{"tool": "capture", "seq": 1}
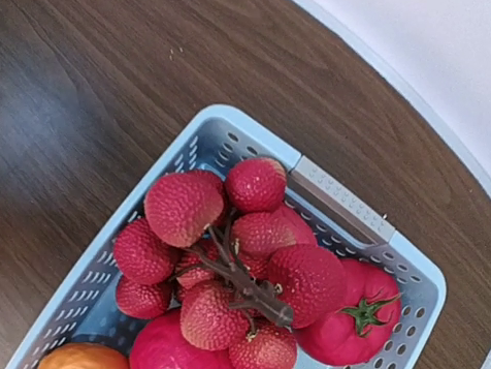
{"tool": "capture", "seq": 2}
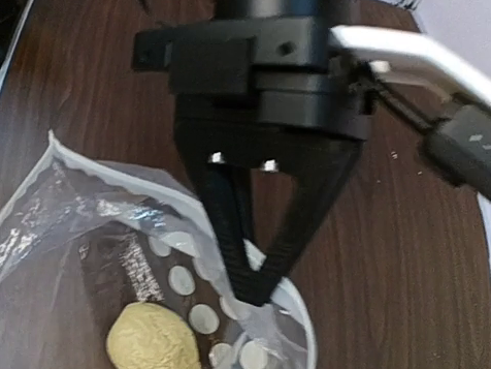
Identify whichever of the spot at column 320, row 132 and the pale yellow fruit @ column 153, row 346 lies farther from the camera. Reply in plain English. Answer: The pale yellow fruit @ column 153, row 346 is more distant.
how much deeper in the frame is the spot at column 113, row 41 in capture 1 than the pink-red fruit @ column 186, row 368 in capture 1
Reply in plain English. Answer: About 0.122 m.
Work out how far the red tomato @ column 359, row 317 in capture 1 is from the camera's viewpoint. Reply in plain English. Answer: Roughly 0.210 m.
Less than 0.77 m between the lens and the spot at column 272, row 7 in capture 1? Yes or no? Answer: yes
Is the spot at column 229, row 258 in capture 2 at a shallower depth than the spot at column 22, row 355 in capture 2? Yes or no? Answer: yes
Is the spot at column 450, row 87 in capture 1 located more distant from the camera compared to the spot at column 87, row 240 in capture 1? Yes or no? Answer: yes
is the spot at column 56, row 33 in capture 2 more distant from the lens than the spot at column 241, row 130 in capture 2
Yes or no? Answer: yes
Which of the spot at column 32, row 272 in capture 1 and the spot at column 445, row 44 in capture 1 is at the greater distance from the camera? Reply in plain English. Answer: The farther one is the spot at column 445, row 44 in capture 1.
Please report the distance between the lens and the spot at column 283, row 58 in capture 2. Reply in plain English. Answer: Around 0.084 m.
